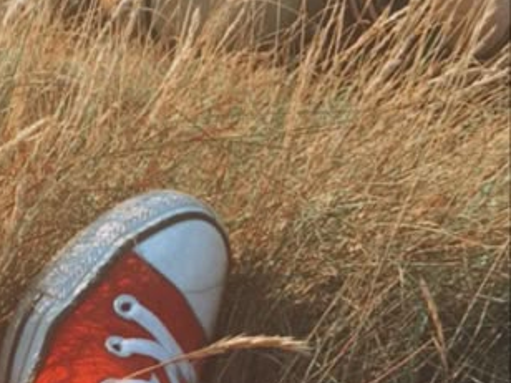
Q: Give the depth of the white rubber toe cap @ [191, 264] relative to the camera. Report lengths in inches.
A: Roughly 27.8in.
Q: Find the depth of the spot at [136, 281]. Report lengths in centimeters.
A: Looks like 70.5cm.
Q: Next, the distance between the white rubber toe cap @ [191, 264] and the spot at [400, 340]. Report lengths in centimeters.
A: About 9.8cm, straight-line.
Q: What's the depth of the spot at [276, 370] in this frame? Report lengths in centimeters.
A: 69.8cm from the camera.
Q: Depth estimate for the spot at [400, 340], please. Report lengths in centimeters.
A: Estimated at 69.7cm.
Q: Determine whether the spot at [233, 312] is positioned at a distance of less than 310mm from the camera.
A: no
